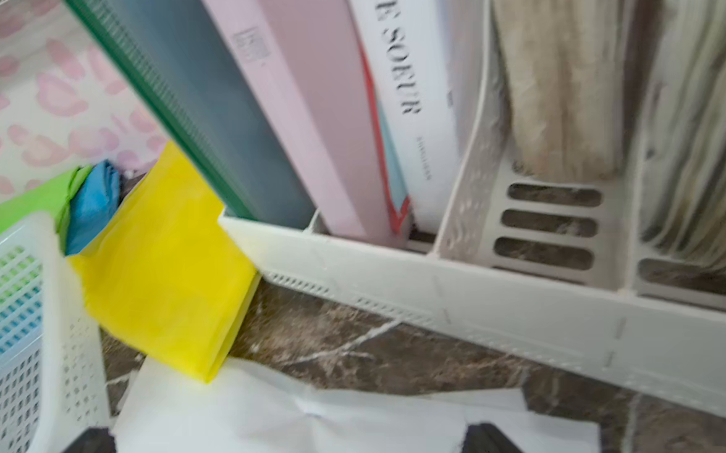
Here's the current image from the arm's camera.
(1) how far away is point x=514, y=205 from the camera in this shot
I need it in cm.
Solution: About 33.6cm.
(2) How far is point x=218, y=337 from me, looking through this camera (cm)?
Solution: Depth: 30.9cm.
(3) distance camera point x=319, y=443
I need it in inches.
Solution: Its depth is about 10.5in.
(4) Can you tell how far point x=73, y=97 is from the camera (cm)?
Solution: It's about 48.0cm away.
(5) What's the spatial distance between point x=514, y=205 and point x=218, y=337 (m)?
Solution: Roughly 0.242m in a straight line.
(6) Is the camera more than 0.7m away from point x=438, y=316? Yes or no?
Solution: no
